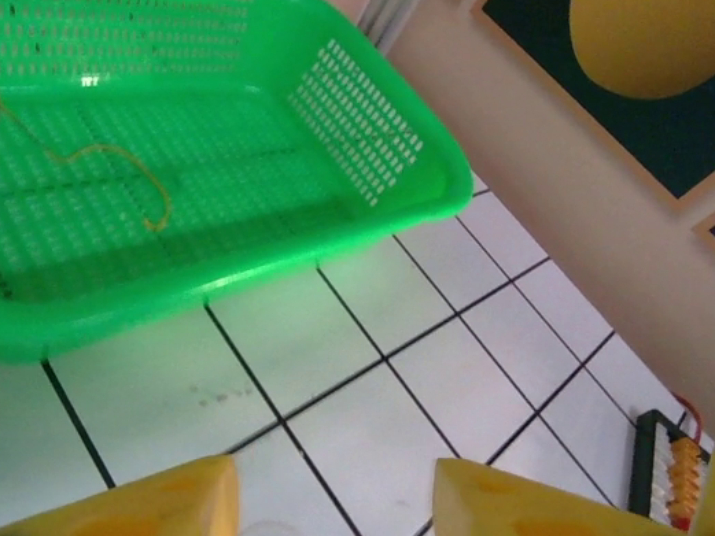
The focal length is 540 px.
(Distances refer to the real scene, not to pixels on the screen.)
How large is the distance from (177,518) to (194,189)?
0.347 meters

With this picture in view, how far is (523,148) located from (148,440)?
1.790ft

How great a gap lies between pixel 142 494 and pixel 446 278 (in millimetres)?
426

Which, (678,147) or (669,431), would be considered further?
(678,147)

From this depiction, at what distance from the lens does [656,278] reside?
60.2cm

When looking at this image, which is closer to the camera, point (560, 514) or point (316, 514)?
point (560, 514)

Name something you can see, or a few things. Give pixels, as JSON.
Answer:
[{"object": "orange-yellow wire", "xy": [100, 147]}]

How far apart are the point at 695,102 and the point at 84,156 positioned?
0.551 m

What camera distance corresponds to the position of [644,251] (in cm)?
60.4

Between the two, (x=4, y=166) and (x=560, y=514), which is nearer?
(x=560, y=514)

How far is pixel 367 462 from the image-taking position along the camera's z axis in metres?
0.330

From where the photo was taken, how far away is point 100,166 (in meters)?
0.357

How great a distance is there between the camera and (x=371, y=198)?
0.461 m

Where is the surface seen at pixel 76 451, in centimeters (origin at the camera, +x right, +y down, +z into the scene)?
(-13.6, 8.9, 25.1)

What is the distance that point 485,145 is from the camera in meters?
0.689

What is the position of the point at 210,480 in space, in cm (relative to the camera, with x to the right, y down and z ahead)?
(-2.2, 3.1, 7.8)

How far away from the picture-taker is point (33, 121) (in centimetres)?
35.0

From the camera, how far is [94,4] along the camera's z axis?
361 millimetres
